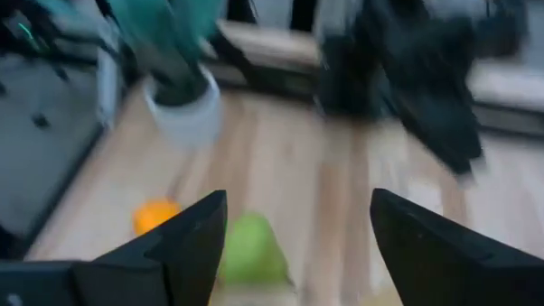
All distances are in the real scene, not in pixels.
distance from the point at column 265, row 236 to the point at column 117, row 149 is roughly 0.27 m
The additional distance from the camera to the point at column 117, row 149, beyond the point at column 265, row 236, is 0.12 m.
Seen from the camera, the point at column 318, row 299 lies at a depth of 0.33 m.
In camera coordinates, the point at column 302, row 284 has a depth of 0.34 m.
The depth of the point at column 486, row 14 is 0.21 m.
The point at column 481, row 175 has a depth from the camera of 0.44 m.
